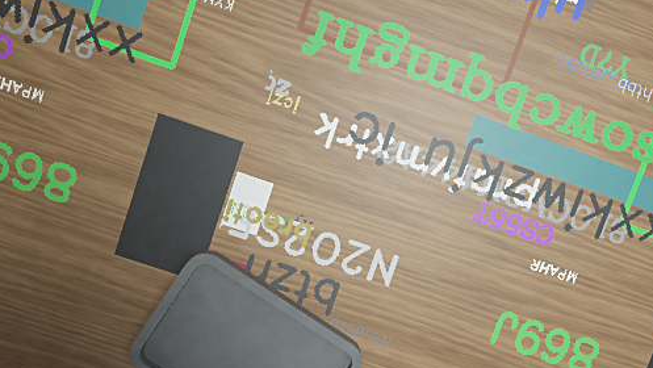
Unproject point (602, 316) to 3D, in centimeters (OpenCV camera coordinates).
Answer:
(20.3, 9.7, 36.6)

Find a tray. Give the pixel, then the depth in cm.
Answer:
[243, 348], 37.0 cm

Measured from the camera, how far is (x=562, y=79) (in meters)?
0.352

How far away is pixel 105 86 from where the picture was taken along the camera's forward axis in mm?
360

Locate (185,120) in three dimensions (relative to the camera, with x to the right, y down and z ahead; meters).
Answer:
(-0.096, -0.044, 0.361)

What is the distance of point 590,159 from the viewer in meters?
0.357

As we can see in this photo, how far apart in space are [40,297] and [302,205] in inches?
7.69

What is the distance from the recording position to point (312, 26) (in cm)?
35.3

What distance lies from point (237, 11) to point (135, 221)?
16.1cm

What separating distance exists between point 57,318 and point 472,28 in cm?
35.5

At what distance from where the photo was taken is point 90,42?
1.173ft

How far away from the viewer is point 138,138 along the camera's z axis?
0.362 m

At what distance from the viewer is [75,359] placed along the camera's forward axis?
376mm

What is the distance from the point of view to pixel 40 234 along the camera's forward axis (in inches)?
14.54

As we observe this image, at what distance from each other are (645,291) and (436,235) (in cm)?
16.1
